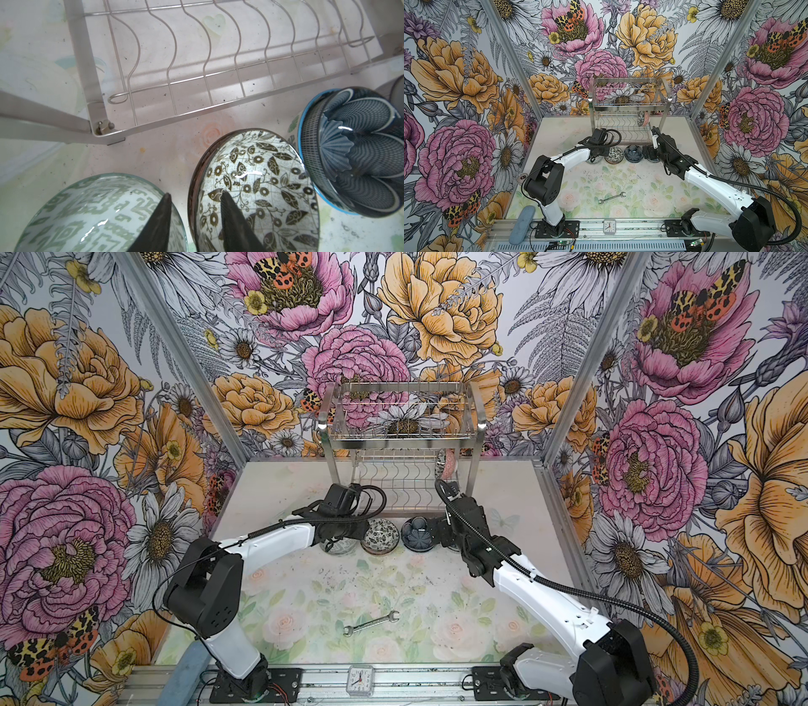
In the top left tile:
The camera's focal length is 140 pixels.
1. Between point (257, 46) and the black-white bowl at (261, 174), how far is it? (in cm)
17.2cm
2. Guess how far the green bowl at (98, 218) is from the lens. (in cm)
14.1cm
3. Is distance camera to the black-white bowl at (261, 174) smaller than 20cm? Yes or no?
yes
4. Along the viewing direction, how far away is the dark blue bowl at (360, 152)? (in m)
0.170m
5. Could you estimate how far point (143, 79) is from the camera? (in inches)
7.1in
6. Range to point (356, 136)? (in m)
0.173m
